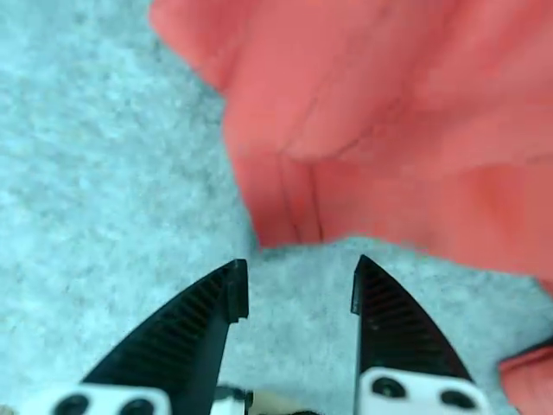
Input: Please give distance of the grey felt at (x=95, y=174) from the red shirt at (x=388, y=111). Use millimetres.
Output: Roughly 79 mm.
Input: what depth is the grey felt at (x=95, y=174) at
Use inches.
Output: I'd say 4.3 in.
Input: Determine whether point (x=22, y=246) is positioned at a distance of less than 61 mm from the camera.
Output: nope
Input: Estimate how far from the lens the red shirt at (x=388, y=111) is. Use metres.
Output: That's 0.094 m.
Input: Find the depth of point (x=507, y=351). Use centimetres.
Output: Point (x=507, y=351) sits about 17.2 cm away.
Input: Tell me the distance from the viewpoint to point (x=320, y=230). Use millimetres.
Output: 121 mm or so.
